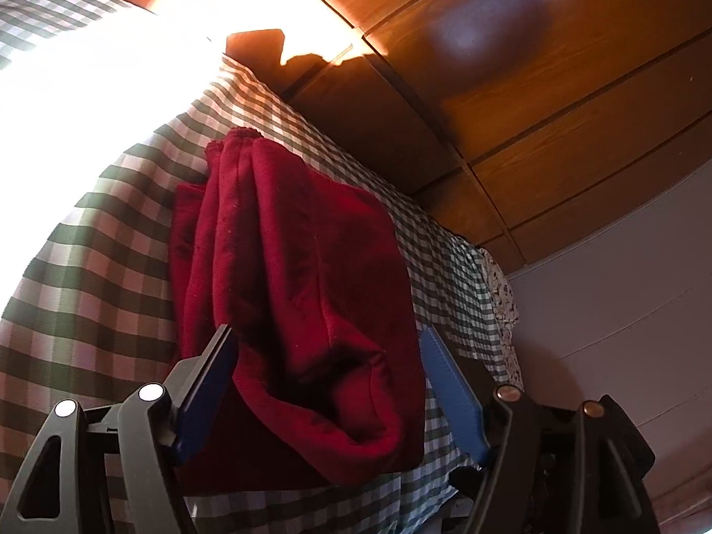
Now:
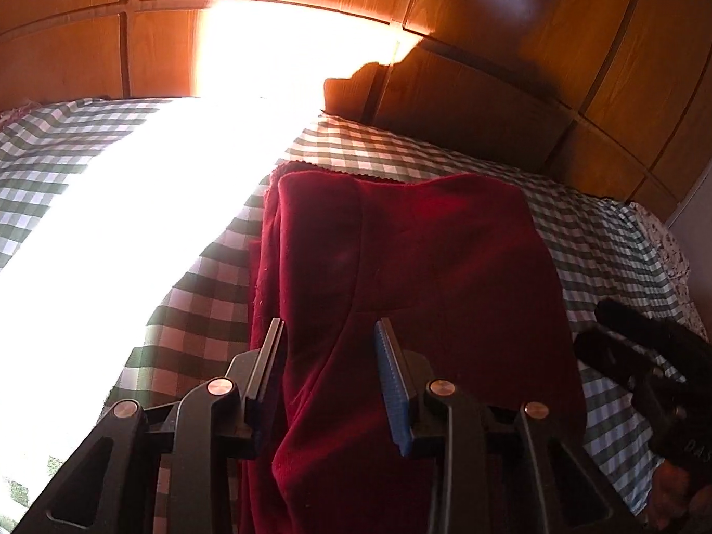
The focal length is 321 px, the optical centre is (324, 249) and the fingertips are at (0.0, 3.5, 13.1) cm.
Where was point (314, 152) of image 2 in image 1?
[240, 114]
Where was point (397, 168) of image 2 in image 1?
[303, 155]
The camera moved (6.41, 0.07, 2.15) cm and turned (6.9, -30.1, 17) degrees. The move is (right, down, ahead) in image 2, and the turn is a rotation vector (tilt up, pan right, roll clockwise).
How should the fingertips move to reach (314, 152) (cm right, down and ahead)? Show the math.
Same point in image 1: (240, 114)
Lens distortion: too large to triangulate
Depth ≈ 33.8 cm
Right of the camera ≈ -1.1 cm
Down from the camera ≈ -10.6 cm
Offset = (right, down, depth) - fingertips = (-1.1, -10.6, 33.8) - (0.0, 3.5, 13.1) = (-1.1, -14.1, 20.7) cm
Is that point where the fingertips would close? no
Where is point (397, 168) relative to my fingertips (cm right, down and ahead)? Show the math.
Same point in image 1: (303, 155)
Lens distortion: too large to triangulate
Depth ≈ 35.1 cm
Right of the camera ≈ 8.4 cm
Down from the camera ≈ -9.3 cm
Offset = (right, down, depth) - fingertips = (8.4, -9.3, 35.1) - (0.0, 3.5, 13.1) = (8.4, -12.8, 22.0) cm
Is that point where the fingertips would close? no
